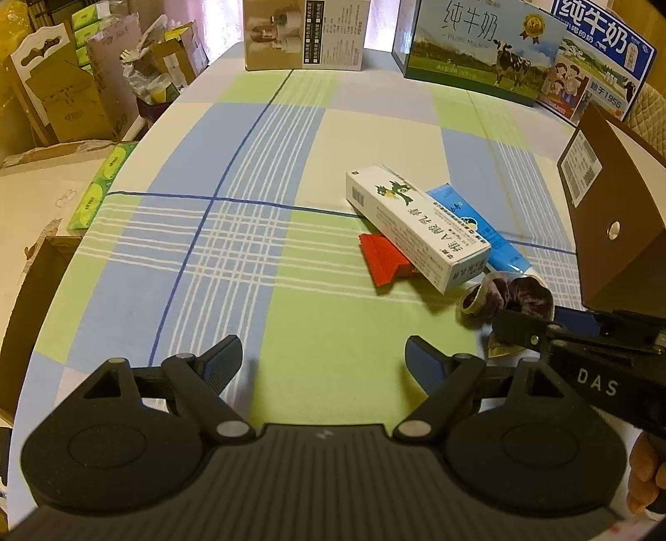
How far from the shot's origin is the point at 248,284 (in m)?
0.216

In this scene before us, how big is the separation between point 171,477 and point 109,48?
113.7 centimetres

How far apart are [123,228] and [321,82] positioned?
1.081 ft

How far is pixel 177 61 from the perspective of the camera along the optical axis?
717mm

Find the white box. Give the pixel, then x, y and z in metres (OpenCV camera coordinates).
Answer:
[415, 226], at (0.058, -0.025, 0.191)

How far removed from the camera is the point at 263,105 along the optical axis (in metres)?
0.349

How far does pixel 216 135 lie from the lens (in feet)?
1.018

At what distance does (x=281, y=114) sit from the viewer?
33.8cm

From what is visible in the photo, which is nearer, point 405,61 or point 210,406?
point 210,406

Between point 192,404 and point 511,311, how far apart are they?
0.575 feet

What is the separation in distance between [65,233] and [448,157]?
67.2cm

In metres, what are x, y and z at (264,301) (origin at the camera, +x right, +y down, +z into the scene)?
(-0.041, 0.024, 0.209)

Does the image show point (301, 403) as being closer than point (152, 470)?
No

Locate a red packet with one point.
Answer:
[383, 260]

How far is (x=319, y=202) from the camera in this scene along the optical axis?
26.3 centimetres

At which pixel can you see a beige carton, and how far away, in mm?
(304, 33), 362 mm

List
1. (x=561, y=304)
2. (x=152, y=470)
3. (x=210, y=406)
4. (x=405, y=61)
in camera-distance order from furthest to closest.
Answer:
(x=405, y=61) → (x=561, y=304) → (x=210, y=406) → (x=152, y=470)

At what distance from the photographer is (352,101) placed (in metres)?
0.365

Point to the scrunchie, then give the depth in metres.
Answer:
(516, 291), 0.183 metres

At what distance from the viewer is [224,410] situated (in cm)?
6.7

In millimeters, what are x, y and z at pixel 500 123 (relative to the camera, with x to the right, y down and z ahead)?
(267, -216, 382)
